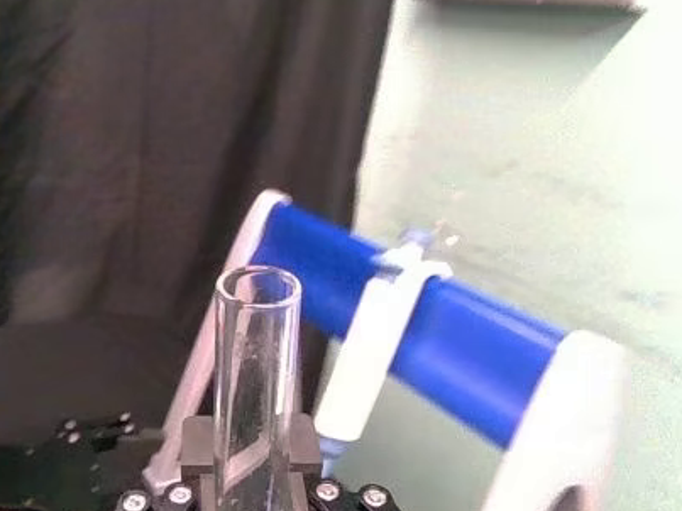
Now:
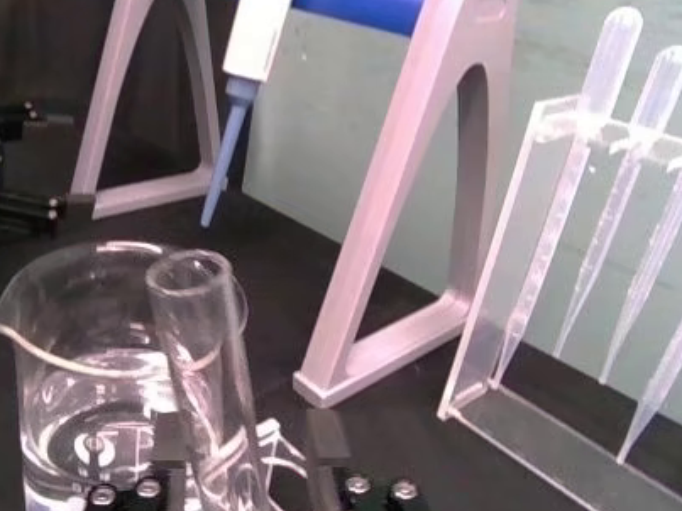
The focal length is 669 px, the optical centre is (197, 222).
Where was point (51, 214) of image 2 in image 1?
out of view
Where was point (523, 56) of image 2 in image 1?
hidden
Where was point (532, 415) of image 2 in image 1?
out of view
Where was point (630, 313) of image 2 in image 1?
out of view
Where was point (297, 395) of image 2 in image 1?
out of view
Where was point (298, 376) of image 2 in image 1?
out of view
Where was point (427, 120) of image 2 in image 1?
out of view
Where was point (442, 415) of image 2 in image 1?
out of view
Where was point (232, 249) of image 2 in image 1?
out of view
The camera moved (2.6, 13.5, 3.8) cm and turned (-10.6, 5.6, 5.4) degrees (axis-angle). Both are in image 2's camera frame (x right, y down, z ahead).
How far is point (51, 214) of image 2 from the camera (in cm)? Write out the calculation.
In image 1: out of view, so can't triangulate
Depth ≈ 39.0 cm
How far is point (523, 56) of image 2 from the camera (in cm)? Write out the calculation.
In image 1: hidden, so can't triangulate
Depth ≈ 71.4 cm
